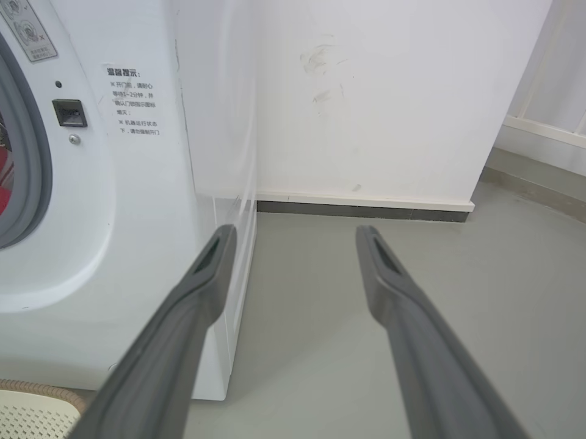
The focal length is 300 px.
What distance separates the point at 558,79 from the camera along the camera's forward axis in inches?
45.00

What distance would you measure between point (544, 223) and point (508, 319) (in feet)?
1.752

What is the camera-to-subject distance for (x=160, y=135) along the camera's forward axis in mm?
231

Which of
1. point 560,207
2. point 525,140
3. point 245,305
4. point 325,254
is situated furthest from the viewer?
point 525,140

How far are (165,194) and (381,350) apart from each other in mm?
527

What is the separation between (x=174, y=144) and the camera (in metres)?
0.235

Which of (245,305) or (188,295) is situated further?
(245,305)

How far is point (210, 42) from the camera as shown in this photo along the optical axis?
28.6 cm

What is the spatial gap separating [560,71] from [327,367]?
1.416 m

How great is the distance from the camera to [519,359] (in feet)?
1.928

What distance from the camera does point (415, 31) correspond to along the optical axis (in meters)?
0.699

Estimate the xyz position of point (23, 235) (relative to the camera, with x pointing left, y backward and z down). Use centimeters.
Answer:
(29.5, -32.0, 1.8)

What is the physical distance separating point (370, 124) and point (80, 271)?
739 mm

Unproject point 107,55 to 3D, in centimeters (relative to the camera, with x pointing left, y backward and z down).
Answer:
(12.6, -19.9, -11.2)

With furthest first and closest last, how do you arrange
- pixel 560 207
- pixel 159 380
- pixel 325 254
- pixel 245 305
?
pixel 560 207 > pixel 325 254 > pixel 245 305 > pixel 159 380

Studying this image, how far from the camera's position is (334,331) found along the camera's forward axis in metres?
0.636

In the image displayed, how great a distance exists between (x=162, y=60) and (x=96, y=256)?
0.721 ft

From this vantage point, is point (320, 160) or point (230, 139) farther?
point (320, 160)

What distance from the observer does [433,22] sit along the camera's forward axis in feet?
2.254

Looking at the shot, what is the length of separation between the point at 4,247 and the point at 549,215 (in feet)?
4.664

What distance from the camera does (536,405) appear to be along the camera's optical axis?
0.514 meters

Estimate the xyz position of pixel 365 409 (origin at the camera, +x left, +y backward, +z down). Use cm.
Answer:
(-12.4, -50.7, 32.1)

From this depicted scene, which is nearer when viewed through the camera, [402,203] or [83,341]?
[83,341]
